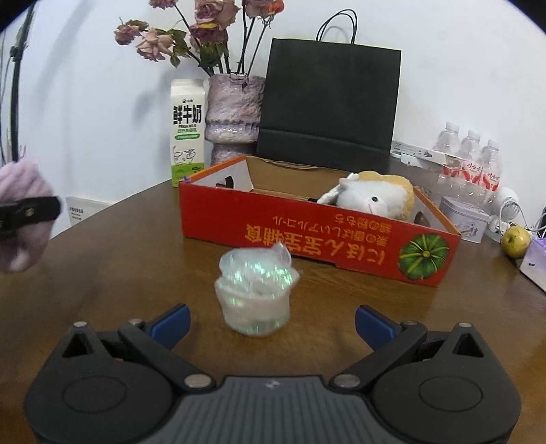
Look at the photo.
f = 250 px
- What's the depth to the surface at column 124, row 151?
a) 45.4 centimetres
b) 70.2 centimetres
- b
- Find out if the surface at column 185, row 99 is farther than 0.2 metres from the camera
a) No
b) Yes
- b
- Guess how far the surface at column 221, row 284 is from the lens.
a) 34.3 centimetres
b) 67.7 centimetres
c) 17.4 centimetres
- c
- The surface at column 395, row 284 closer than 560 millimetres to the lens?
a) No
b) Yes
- b
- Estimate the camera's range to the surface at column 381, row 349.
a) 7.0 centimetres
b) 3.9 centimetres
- a
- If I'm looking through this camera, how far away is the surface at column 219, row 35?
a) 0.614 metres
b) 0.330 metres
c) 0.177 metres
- b
